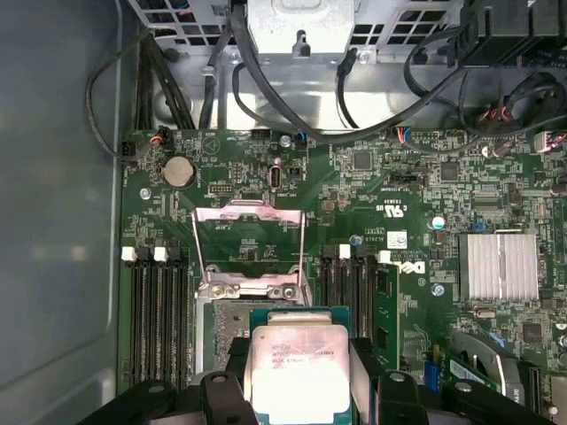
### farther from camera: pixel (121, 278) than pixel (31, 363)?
Yes.

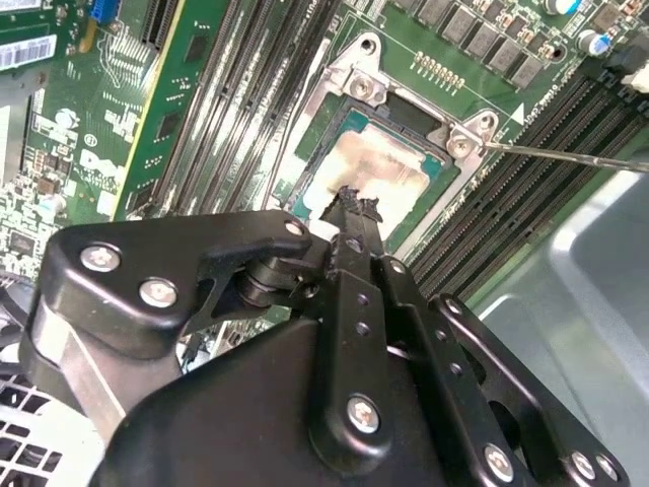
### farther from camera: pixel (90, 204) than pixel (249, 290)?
Yes.

